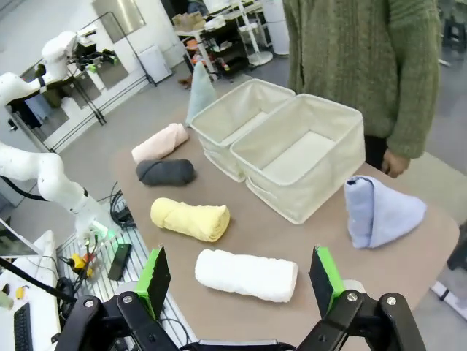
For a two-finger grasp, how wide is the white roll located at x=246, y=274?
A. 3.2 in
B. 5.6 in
A
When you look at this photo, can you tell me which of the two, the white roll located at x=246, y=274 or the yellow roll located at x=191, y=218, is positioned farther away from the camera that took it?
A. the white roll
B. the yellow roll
B
